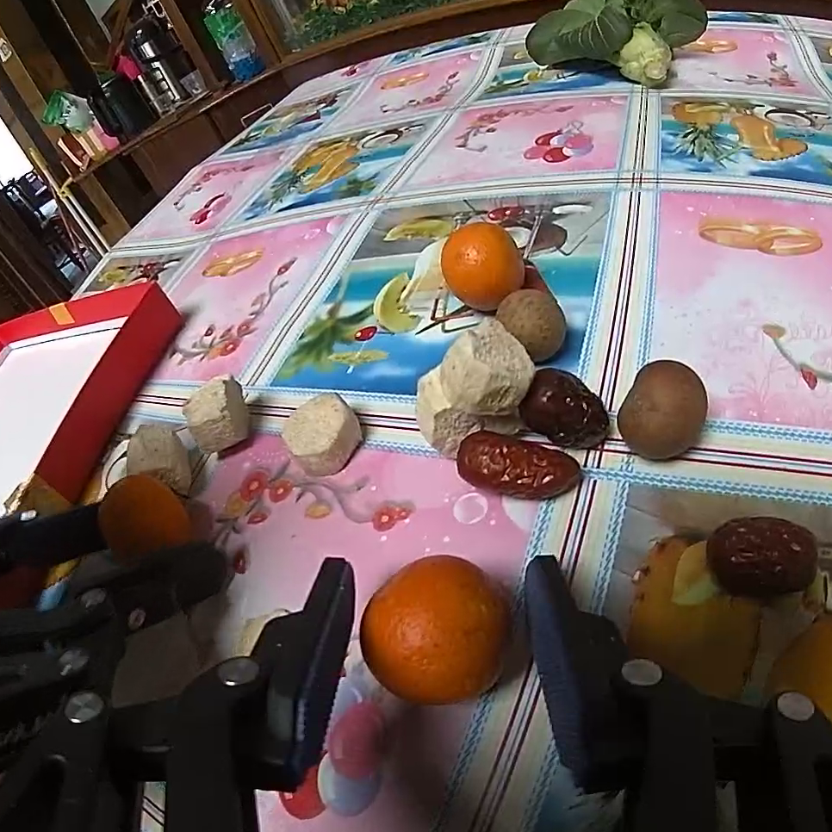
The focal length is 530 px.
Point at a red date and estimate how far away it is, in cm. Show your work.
Pixel: (492, 461)
Edges: (458, 450), (575, 485)
Span in pixels = √((575 - 458)² + (485 - 450)²) = 122 px
True span ≈ 3.2 cm
Depth = focal length × true span / span in pixels = 530 × 3.2 / 122 = 13.9 cm
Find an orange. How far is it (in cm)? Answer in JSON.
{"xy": [434, 628], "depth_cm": 9.6}
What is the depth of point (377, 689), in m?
0.123
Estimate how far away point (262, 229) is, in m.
0.315
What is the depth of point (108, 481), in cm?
21.3
